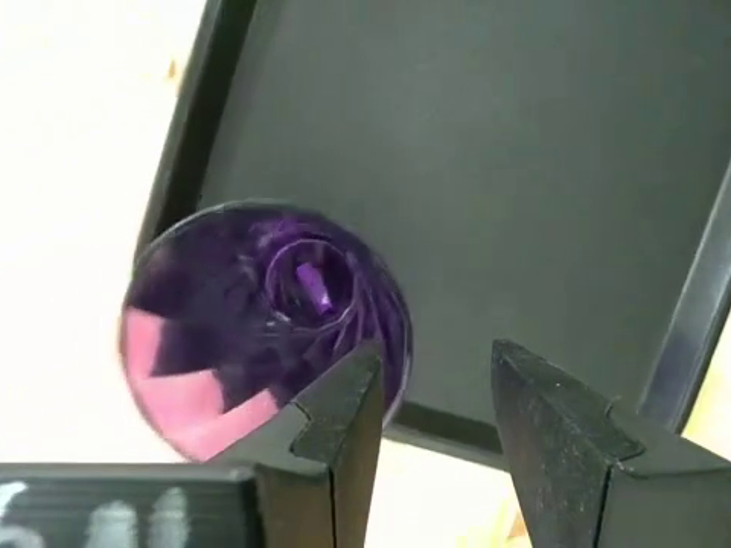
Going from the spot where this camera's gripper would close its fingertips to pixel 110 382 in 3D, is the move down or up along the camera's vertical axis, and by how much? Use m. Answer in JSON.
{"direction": "down", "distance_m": 0.049}

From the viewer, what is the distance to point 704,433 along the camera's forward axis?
13.03 inches

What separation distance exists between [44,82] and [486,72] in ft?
0.86

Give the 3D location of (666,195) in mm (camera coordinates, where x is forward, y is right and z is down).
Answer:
(310, 198, -52)

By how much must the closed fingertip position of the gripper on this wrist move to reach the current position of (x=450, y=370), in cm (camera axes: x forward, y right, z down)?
(21.2, 3.8, 4.3)

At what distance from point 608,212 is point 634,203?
0.02 m

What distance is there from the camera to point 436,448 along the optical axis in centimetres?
32.4

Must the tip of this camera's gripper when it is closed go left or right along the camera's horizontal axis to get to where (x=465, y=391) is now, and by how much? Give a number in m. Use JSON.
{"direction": "right", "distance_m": 0.049}

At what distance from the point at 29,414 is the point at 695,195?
450 millimetres

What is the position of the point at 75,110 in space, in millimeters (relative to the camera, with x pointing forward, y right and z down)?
(301, -171, -96)

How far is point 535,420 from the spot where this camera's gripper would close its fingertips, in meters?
0.03

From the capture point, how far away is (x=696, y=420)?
330 millimetres

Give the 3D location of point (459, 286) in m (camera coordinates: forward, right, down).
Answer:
(0.314, 0.060, 0.008)

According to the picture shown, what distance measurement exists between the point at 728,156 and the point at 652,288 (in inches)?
3.95

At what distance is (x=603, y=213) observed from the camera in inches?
12.22

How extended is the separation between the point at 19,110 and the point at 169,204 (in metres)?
0.11

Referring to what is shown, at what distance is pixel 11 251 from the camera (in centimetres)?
30.9

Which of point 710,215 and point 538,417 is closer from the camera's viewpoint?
point 538,417

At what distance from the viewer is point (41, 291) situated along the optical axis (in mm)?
312

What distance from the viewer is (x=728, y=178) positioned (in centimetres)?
31.0

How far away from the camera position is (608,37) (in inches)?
11.79

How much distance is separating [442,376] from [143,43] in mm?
271

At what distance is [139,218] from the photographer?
308 mm

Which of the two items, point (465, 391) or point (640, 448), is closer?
point (640, 448)

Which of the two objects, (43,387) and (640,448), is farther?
(43,387)
